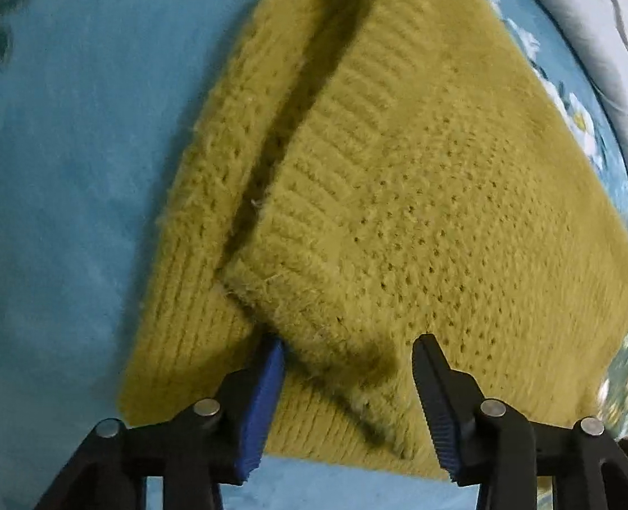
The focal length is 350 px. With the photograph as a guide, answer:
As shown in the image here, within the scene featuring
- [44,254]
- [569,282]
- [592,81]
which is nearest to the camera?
[44,254]

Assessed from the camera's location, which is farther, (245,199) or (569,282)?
(569,282)

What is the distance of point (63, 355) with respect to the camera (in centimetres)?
11.0

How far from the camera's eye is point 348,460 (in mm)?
152

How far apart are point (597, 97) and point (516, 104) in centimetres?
29.0

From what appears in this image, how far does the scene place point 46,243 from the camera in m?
0.105

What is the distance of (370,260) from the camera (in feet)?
0.457

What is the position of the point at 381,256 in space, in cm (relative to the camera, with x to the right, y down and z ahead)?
(2.8, 0.1, 14.2)

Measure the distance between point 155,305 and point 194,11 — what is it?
0.410 ft

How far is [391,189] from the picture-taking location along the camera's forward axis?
142 mm

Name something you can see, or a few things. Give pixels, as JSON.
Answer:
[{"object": "blue floral bed cover", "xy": [31, 192]}]

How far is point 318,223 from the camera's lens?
12.4 cm

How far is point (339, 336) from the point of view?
12.8 cm

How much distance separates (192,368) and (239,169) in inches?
2.95

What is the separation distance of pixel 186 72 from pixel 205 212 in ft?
0.204

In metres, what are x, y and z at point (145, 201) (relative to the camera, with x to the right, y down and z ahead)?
(-0.065, -0.020, 0.122)

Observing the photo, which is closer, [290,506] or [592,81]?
[290,506]

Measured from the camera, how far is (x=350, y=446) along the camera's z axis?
0.494ft
